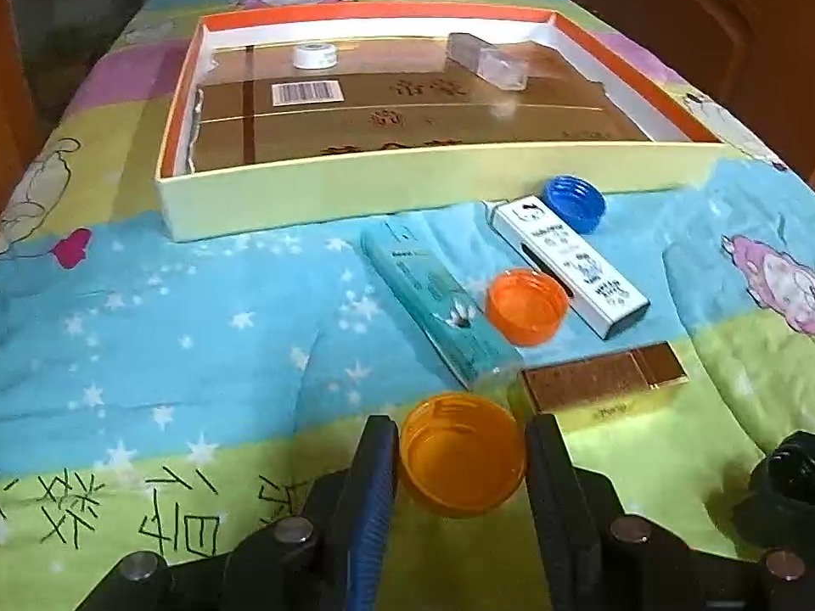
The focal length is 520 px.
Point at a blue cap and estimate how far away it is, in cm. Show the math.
Location: (573, 201)
Edges: (551, 179), (599, 222)
Apparent size = √((599 − 551)² + (222 − 179)²) = 64 px
True size ≈ 3.1 cm
Depth = focal length × true size ÷ apparent size = 520 × 3.1 ÷ 64 = 25.2 cm
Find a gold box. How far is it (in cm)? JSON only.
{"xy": [600, 383], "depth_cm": 16.5}
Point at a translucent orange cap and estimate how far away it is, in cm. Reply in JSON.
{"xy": [463, 458], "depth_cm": 11.8}
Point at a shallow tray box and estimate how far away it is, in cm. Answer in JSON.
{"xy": [384, 198], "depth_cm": 22.5}
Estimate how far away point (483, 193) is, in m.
0.242
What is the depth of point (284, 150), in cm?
25.0
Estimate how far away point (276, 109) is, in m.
0.271
